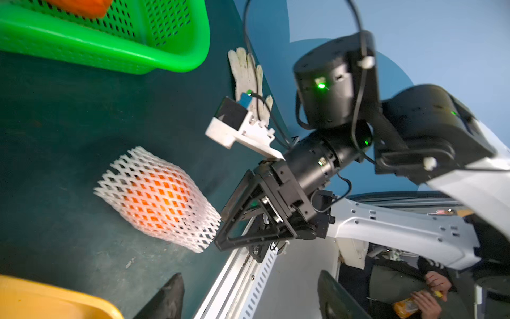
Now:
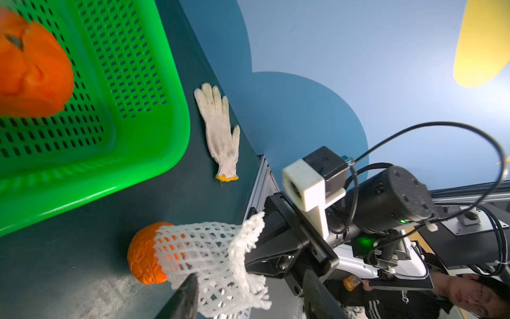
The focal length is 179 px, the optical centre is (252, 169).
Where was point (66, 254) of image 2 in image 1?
[95, 137]
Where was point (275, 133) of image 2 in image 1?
hidden
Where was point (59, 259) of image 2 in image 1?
[89, 138]
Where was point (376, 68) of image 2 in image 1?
[441, 18]
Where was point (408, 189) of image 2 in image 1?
moved
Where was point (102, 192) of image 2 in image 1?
[116, 50]
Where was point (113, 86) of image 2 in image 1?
[153, 15]
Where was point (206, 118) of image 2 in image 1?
[237, 77]
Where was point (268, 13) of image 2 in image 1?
out of view
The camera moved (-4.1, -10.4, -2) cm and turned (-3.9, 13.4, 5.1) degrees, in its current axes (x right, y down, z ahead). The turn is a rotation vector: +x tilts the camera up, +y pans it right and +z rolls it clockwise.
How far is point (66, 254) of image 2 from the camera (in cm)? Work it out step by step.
Match in image 1: (95, 137)
Lens distortion: small, but non-square pixels can throw off triangulation
Estimated depth ≈ 17.1 cm
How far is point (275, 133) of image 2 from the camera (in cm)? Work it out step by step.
Match in image 1: hidden, so can't triangulate
Estimated depth ≈ 57.0 cm
